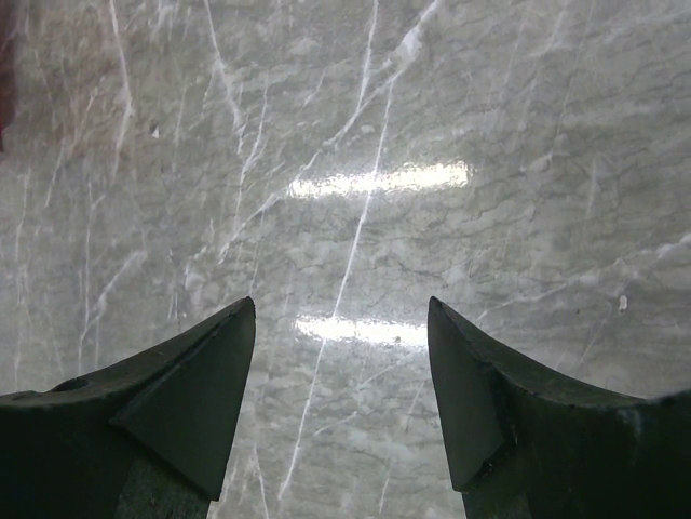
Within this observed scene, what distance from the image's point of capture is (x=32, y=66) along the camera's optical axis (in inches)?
17.20

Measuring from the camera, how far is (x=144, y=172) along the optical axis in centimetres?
37.5

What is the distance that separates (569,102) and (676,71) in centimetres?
4.5

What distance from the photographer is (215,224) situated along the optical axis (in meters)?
0.343

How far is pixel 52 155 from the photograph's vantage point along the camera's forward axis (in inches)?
17.36

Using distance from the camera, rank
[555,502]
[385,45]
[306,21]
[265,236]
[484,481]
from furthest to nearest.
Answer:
[265,236], [306,21], [385,45], [484,481], [555,502]

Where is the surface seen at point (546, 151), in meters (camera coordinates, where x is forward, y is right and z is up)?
(0.224, 0.102, 0.056)

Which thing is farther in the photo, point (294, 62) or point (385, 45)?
point (294, 62)

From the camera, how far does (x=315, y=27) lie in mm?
278

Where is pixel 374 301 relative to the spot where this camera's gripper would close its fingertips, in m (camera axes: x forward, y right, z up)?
(0.134, 0.019, -0.011)

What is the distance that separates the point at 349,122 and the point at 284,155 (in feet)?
0.183

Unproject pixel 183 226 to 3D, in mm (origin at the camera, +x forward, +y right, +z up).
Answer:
(360, -145, 26)

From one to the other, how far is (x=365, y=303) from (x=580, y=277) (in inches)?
5.12

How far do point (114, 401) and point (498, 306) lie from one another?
0.711 feet

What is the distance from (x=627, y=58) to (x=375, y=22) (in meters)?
0.140

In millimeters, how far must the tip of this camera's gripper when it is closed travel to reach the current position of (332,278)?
148

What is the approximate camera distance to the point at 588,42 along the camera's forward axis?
209 mm

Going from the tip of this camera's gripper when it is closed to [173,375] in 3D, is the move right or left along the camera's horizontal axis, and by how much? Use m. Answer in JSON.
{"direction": "left", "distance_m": 0.031}

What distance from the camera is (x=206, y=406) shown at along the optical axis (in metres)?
0.103

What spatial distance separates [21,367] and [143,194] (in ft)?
1.120

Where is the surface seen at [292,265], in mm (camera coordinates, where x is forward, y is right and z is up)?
(311, -45, -6)

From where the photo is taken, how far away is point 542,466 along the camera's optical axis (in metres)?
0.060

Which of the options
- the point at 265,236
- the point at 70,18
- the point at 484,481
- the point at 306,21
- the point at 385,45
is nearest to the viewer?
the point at 484,481

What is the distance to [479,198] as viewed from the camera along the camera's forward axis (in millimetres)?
243

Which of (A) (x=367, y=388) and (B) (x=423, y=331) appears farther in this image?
(A) (x=367, y=388)

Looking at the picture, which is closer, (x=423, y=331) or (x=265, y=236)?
(x=423, y=331)

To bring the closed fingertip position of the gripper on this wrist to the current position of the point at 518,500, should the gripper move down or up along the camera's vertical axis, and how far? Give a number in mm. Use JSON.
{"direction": "down", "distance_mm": 23}
